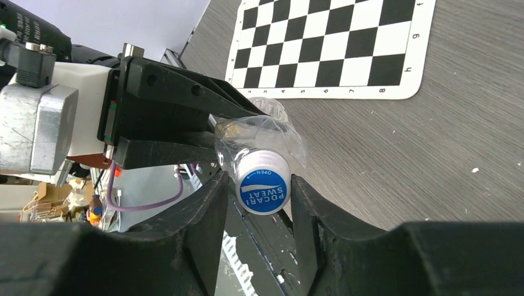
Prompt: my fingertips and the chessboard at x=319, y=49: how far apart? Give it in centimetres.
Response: ~28.3cm

